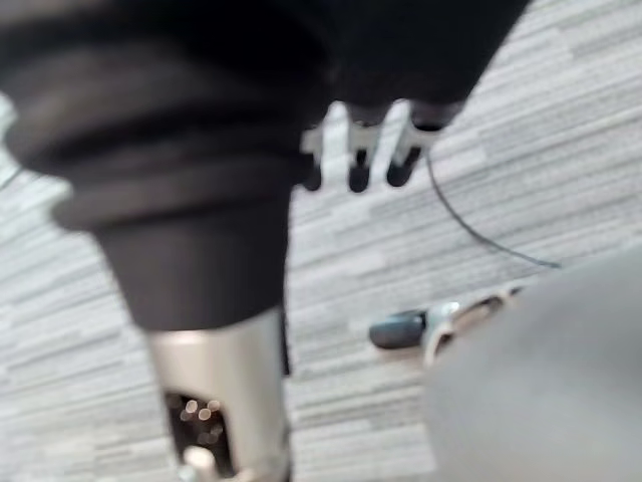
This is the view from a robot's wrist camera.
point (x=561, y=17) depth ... 60.1 centimeters
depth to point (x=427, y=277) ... 56.2 centimeters
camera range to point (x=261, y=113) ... 4.5 centimeters
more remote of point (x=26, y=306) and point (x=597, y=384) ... Point (x=26, y=306)
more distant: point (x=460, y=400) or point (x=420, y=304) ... Point (x=420, y=304)
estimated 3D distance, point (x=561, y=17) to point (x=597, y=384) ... 83.2 centimeters
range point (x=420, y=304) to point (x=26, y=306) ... 106.3 centimeters
